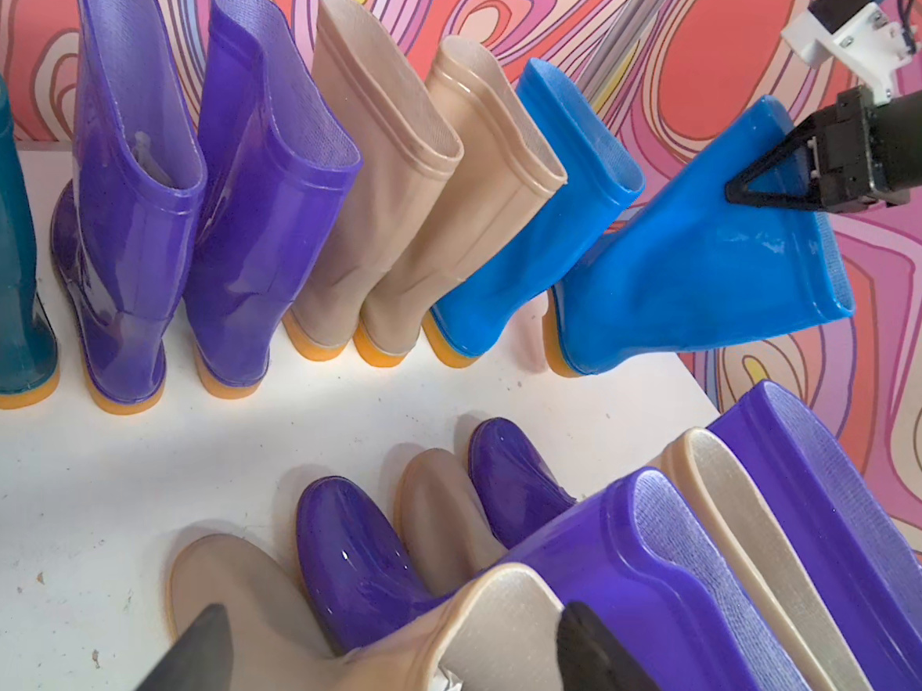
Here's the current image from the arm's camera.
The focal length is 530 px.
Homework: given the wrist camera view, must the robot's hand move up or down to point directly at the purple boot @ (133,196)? up
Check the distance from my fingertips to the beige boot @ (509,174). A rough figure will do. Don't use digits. three hundred forty-one millimetres
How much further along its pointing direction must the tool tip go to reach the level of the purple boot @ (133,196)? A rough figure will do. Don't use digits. one hundred eighty-one millimetres
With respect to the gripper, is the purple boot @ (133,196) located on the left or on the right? left
